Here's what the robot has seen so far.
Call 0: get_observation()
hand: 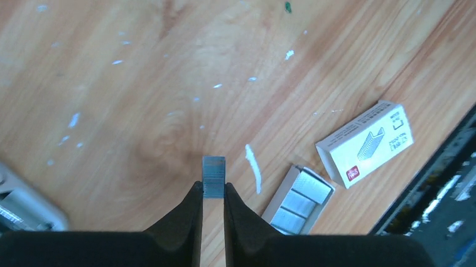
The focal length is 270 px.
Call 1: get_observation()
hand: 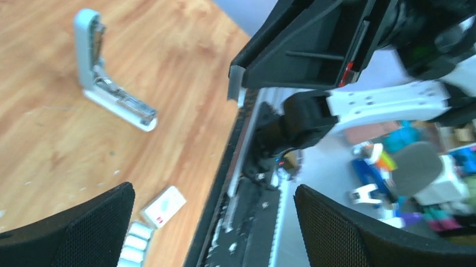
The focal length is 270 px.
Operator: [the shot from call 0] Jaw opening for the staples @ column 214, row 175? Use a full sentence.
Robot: The physical width of the staples @ column 214, row 175 comes out to 1.2 centimeters.
